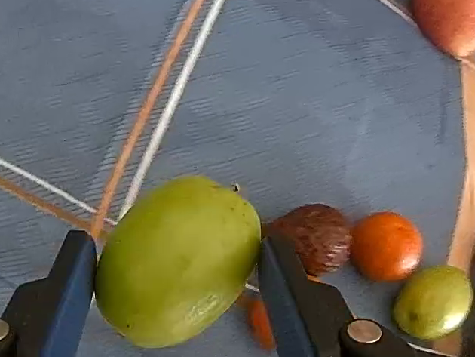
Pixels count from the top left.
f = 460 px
1. Numbering the items starting from the image's right edge, which gets number 1, the large green fruit at pixel (x=178, y=257) or the orange at pixel (x=387, y=244)?
a. the large green fruit
b. the orange
b
2. If you trim the photo inward from its left edge, which gets cut off first, the orange at pixel (x=387, y=244) or the large green fruit at pixel (x=178, y=257)?
a. the large green fruit
b. the orange
a
